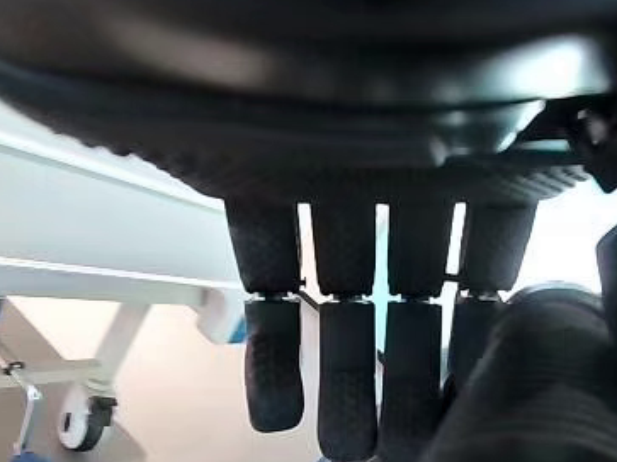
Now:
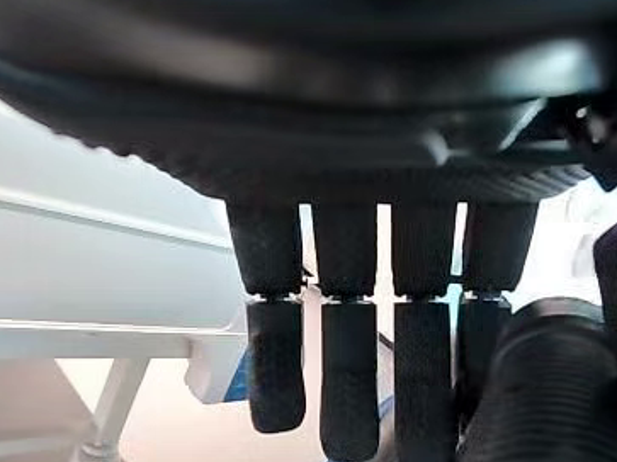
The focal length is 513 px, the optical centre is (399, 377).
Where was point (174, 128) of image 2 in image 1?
on the gripper
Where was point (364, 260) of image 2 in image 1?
on the gripper
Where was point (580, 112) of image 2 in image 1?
on the gripper
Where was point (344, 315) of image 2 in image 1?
on the gripper
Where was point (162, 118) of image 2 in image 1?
on the gripper
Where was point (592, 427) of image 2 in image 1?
on the gripper
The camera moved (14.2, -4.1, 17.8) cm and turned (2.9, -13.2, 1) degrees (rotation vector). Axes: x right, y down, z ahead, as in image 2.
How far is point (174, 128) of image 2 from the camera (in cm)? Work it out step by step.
Same point in image 1: it moves with the camera, so can't triangulate
Estimated depth ≈ 5.8 cm
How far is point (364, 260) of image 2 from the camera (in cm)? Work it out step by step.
Same point in image 1: it moves with the camera, so can't triangulate
Estimated depth ≈ 11.2 cm
